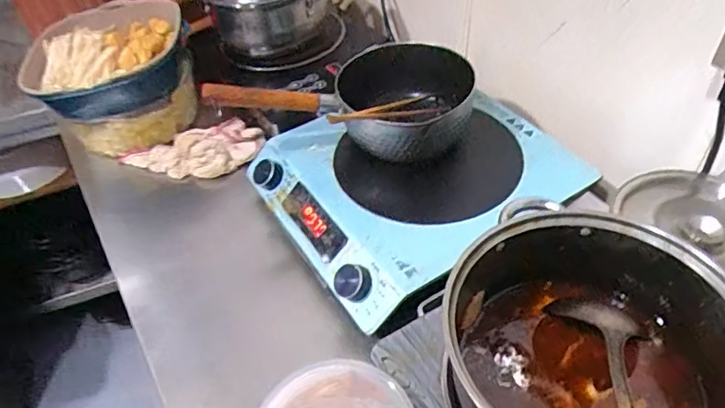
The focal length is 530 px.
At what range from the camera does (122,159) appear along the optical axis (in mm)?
874

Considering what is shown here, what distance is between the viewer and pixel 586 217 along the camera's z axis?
1.602 feet

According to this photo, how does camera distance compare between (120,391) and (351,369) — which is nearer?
(351,369)

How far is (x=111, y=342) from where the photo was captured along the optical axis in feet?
4.941

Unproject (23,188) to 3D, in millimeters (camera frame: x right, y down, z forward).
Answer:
(-789, -36, 1234)

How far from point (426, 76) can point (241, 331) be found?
596 millimetres

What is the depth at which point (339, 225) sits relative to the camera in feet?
2.103

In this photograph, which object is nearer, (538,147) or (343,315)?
(343,315)

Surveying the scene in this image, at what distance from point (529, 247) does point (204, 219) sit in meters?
0.576

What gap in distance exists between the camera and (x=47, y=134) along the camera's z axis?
3.492 ft

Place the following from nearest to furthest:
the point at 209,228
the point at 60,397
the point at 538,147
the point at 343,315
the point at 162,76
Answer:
the point at 343,315 < the point at 538,147 < the point at 162,76 < the point at 209,228 < the point at 60,397

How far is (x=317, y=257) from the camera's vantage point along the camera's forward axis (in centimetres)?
64.4

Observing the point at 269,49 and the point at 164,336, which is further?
the point at 164,336

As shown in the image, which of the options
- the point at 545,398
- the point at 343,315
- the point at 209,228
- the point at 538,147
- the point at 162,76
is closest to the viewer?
the point at 545,398

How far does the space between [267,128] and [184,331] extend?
1.575 ft

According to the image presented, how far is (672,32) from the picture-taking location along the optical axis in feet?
1.947

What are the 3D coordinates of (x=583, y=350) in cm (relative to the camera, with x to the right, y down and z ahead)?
(20.2, 13.4, 48.5)

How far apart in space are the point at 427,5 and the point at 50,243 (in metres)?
1.104

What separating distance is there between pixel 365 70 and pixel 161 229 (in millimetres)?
494

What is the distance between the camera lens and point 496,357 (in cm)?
49.2

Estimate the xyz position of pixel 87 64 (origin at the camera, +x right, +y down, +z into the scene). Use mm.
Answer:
(-480, -243, 925)

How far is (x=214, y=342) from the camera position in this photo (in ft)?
3.420

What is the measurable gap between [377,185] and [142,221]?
49.5 centimetres
